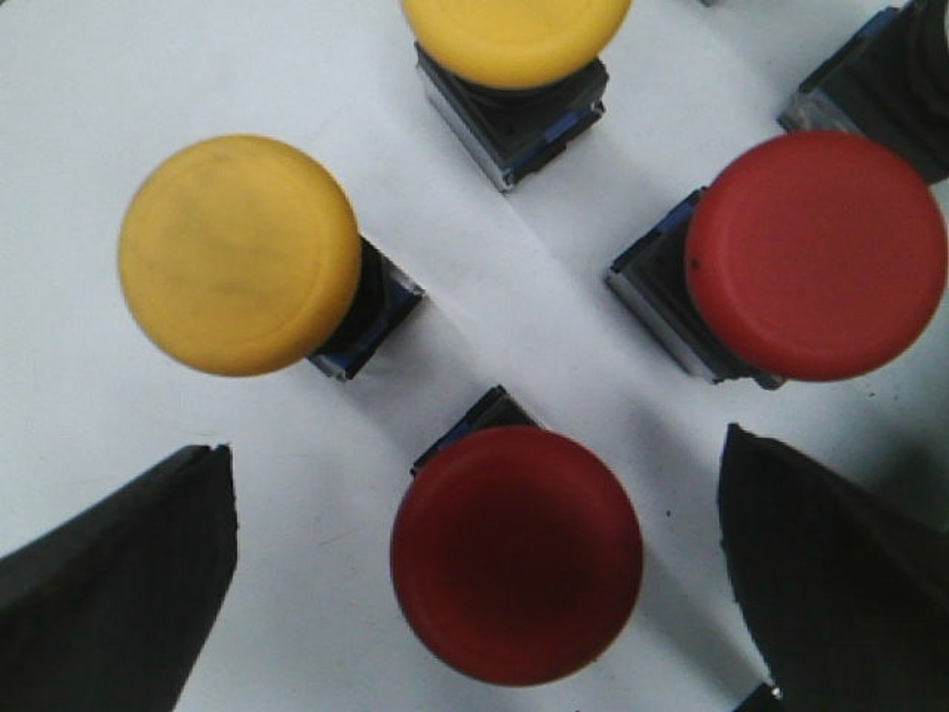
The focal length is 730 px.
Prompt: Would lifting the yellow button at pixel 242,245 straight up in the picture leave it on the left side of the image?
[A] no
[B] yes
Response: B

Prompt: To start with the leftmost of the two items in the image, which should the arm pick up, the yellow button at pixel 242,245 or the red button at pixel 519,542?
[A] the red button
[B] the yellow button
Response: B

